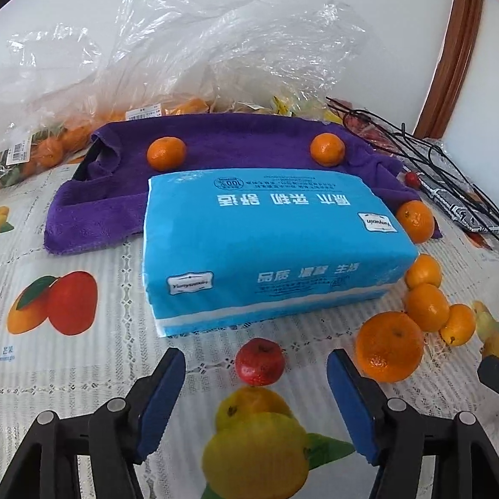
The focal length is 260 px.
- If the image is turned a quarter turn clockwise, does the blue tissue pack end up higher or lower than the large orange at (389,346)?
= higher
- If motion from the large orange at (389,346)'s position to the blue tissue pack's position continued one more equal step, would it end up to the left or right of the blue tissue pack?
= left
